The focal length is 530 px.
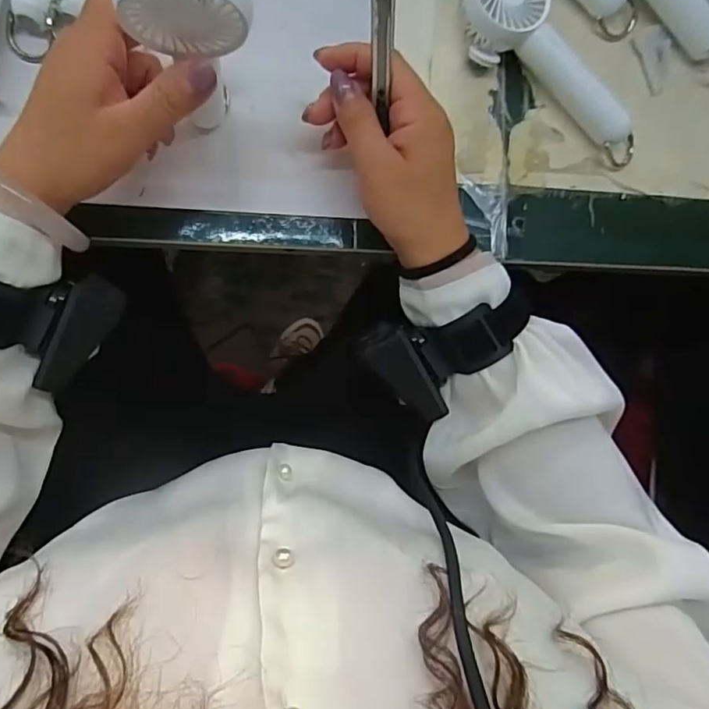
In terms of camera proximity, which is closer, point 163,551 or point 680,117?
point 163,551

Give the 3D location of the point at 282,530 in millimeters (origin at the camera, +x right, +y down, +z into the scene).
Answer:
(-38, 89, 272)

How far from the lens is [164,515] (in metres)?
0.263

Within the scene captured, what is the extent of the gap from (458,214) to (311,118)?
0.106 meters

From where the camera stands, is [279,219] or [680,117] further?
[680,117]

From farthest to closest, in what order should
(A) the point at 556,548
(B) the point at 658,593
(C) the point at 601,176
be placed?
(C) the point at 601,176
(A) the point at 556,548
(B) the point at 658,593

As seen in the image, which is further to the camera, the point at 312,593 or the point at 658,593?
the point at 658,593

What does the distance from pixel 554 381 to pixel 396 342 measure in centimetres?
9.1

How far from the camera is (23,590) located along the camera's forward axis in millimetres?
197

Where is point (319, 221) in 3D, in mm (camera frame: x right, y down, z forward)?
(-26, -91, 353)

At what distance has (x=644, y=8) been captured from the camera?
1.278 ft

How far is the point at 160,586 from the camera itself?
0.688 ft

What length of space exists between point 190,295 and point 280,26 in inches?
30.94

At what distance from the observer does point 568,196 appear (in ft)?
1.268

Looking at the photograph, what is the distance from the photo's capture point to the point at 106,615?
0.192 metres

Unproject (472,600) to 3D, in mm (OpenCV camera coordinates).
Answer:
(47, 101, 231)

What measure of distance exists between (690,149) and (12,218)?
437mm

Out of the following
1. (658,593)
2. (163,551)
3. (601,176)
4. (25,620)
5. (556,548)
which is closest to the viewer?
(25,620)

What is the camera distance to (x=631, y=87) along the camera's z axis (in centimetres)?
39.5

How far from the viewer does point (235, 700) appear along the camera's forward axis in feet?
0.603

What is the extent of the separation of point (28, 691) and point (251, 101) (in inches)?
13.15

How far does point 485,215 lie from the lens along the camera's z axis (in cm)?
37.3

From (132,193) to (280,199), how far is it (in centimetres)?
9.7
